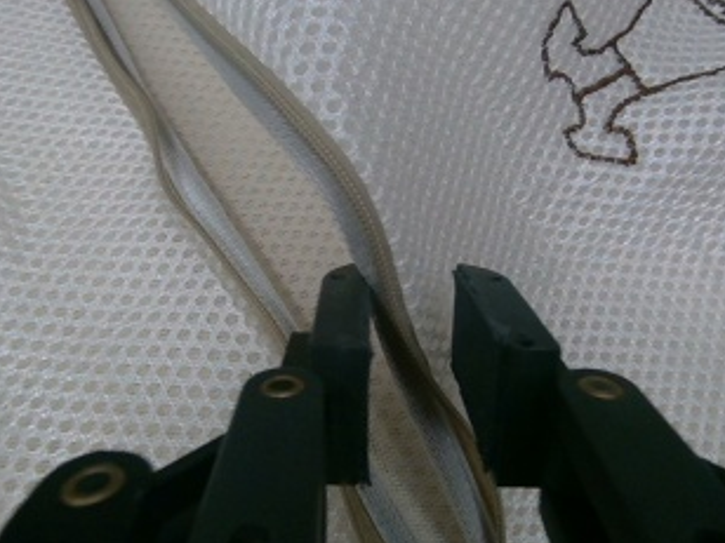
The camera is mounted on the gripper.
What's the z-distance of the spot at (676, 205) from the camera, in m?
About 0.134 metres from the camera.
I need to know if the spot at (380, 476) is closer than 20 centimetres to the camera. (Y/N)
Y
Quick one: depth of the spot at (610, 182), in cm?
Close to 13.4 centimetres.
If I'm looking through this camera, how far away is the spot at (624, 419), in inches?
Looks like 2.5 inches.
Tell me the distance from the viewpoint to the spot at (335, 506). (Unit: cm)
It's about 10.2 centimetres away.
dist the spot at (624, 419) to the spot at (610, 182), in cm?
8.9 centimetres
